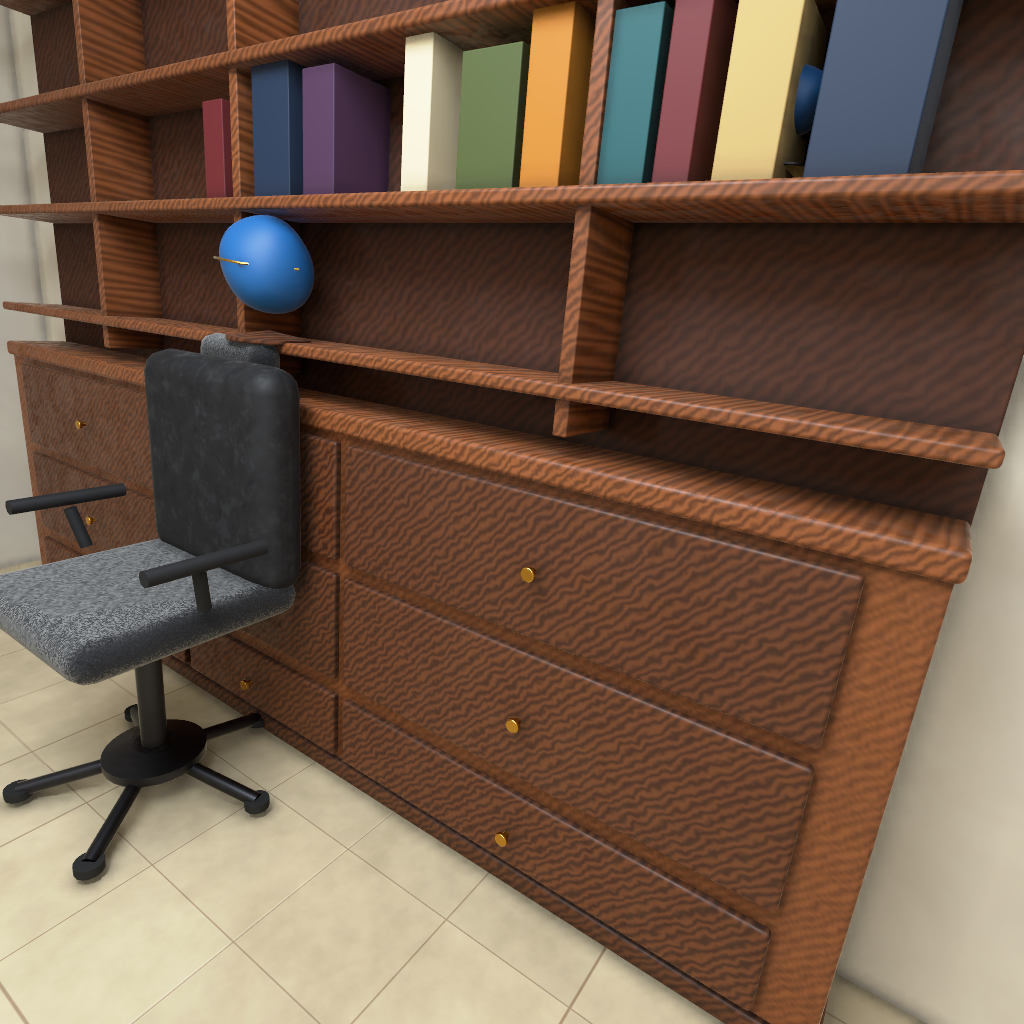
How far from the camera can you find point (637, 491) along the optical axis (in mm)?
1092

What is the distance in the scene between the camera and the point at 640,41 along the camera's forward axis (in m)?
0.984

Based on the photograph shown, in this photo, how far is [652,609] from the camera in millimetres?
1116

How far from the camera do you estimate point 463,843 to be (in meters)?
1.519

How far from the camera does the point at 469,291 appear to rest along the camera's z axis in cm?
144.2

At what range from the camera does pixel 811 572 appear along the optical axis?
0.958 meters

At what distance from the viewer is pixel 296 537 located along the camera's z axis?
1.558 m

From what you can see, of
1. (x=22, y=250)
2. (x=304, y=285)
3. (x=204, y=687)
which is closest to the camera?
(x=304, y=285)

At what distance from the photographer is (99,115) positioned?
1.865 m

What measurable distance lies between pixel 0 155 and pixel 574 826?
313.3cm

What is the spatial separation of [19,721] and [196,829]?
29.60 inches

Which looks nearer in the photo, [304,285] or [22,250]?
[304,285]

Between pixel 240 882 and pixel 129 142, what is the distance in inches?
81.53

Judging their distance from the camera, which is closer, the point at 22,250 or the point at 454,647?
the point at 454,647

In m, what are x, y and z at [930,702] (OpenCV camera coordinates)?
(0.736, 0.335, 1.136)

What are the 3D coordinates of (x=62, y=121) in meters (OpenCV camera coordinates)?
(-1.483, -1.288, 2.131)

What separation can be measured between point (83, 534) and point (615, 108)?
1554mm

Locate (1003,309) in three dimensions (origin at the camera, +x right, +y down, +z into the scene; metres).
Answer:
(0.711, -0.293, 0.934)

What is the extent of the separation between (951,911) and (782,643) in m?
0.678

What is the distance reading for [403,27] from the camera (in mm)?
1183

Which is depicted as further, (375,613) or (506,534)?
(375,613)

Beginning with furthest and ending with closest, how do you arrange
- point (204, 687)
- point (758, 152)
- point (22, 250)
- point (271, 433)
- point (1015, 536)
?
point (22, 250) → point (204, 687) → point (271, 433) → point (1015, 536) → point (758, 152)

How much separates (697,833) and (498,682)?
0.463 meters
